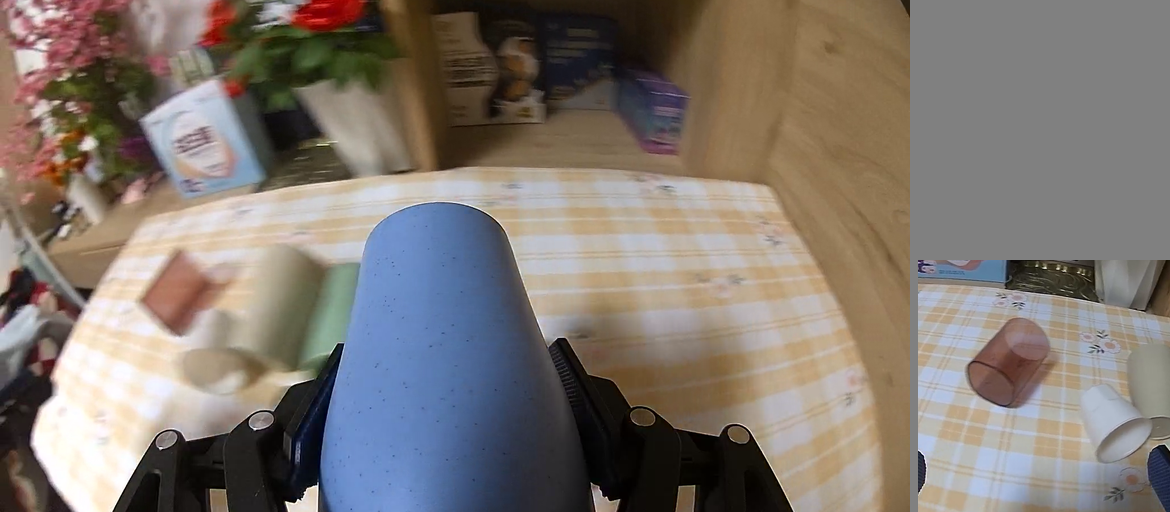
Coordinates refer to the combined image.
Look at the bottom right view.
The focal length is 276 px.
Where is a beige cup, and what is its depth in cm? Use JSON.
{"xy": [1155, 390], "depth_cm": 29.4}
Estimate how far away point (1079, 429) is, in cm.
31.2
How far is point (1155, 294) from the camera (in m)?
0.573
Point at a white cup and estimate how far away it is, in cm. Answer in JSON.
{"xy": [1115, 424], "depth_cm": 24.9}
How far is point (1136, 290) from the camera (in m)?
0.525
